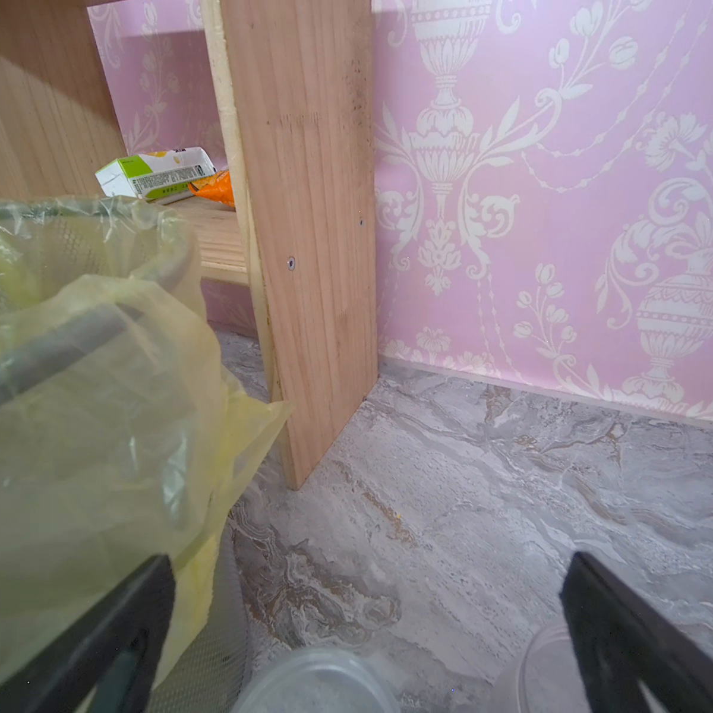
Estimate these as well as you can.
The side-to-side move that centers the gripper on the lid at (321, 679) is 0.029 m left.
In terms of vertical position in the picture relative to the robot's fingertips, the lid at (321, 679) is further down.
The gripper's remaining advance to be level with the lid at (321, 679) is 0.084 m.
